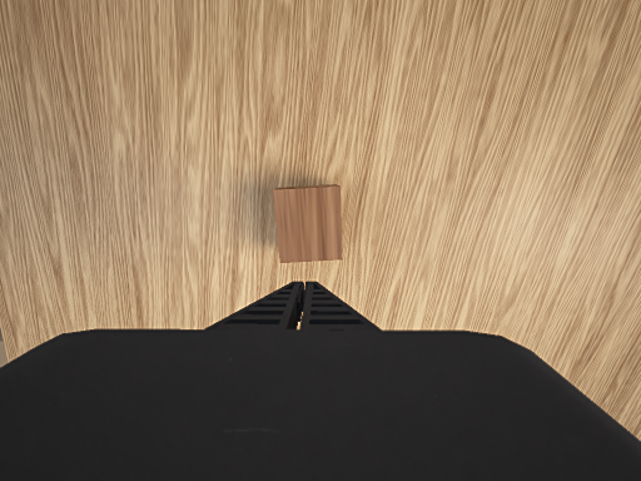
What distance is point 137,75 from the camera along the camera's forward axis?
18.3cm

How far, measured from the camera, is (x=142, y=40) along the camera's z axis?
0.177 m

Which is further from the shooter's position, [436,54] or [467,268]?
[467,268]

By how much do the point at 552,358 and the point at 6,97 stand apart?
0.541 meters

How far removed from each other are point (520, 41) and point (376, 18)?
11.0cm

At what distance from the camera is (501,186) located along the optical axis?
0.212 metres

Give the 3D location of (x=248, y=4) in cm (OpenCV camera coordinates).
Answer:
(-5.1, -16.6, 17.3)

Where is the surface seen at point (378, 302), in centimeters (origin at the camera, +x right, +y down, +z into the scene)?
(5.6, 6.0, 23.8)

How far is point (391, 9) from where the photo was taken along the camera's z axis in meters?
0.176

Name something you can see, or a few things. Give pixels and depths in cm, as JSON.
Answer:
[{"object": "block", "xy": [308, 223], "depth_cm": 18.2}]

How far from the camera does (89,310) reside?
0.233 metres

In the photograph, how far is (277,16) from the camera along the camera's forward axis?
176 mm

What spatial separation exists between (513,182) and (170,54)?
0.290 m

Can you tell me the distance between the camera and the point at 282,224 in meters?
0.182

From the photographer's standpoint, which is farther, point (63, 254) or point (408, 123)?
point (63, 254)

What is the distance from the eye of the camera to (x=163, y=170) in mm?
201

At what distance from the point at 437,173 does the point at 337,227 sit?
10.1cm
